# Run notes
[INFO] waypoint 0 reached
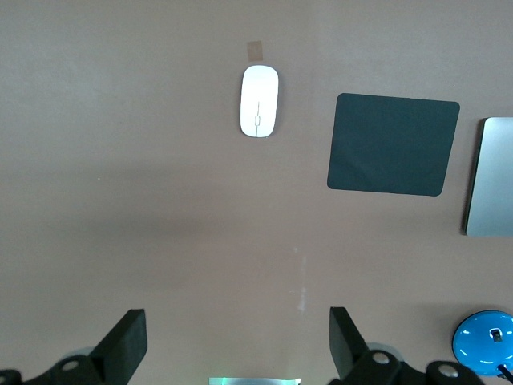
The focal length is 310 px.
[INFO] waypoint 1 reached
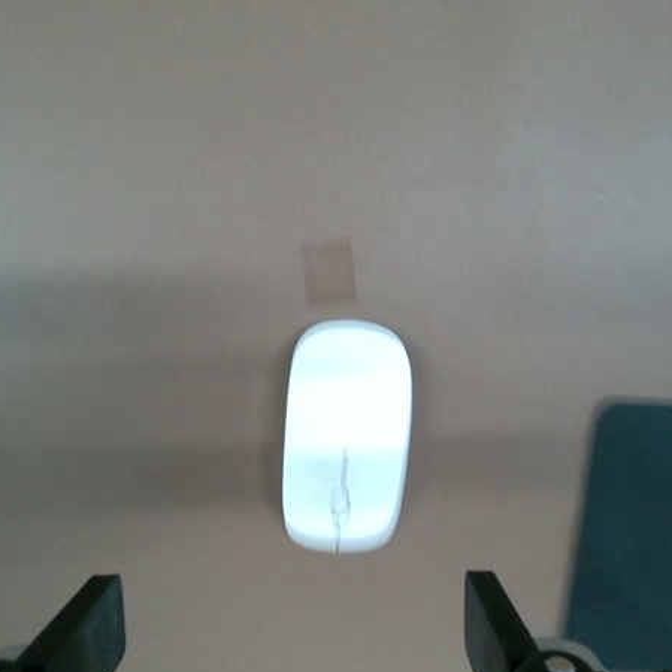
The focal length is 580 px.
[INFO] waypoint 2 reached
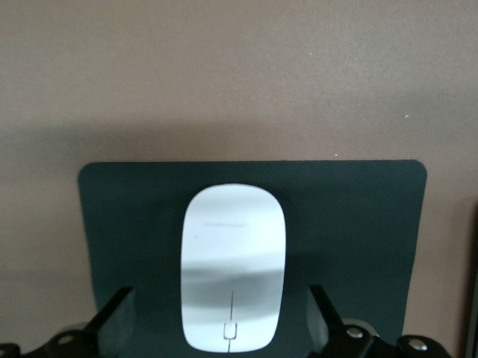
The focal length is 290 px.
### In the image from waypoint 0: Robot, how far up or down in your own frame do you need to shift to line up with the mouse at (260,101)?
up 18.6 cm

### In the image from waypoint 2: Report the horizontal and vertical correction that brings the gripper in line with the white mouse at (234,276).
right 0.6 cm / up 0.8 cm

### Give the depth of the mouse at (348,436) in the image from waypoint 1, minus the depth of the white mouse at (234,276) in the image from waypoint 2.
11.5 cm

